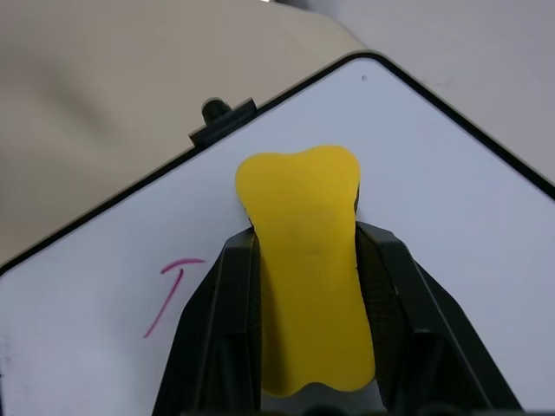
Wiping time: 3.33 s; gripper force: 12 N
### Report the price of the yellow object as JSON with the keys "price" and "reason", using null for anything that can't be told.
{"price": null, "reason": "The photo doesn't show what the yellow object cost."}

### Do you think the spot at pixel (128, 204) or the spot at pixel (380, 370) is closer to the camera?
The spot at pixel (380, 370).

### How much distance separates the camera from the spot at pixel (282, 217)? Roughly is fine.
10 centimeters.

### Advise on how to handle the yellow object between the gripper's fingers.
Hold it firmly by its narrower middle so that it doesn't slip, without squeezing harder than needed.

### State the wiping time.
The wiping time is 3.33 s.

### If you stretched a string from the spot at pixel (177, 270) straight to the eraser at (304, 286), how long would it be? Roughly is fine.
5 centimeters.

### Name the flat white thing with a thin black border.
A whiteboard

### Am I right that the eraser at (304, 286) is closer to the camera than the spot at pixel (355, 153), or not? Write 1 for yes and 0 for no.
1

